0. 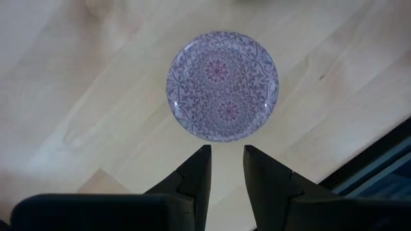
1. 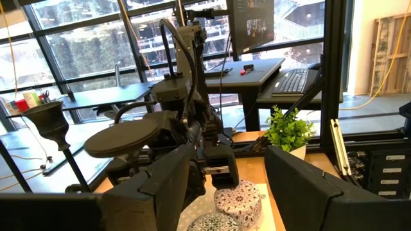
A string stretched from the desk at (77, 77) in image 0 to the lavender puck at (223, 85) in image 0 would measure 11.3cm.
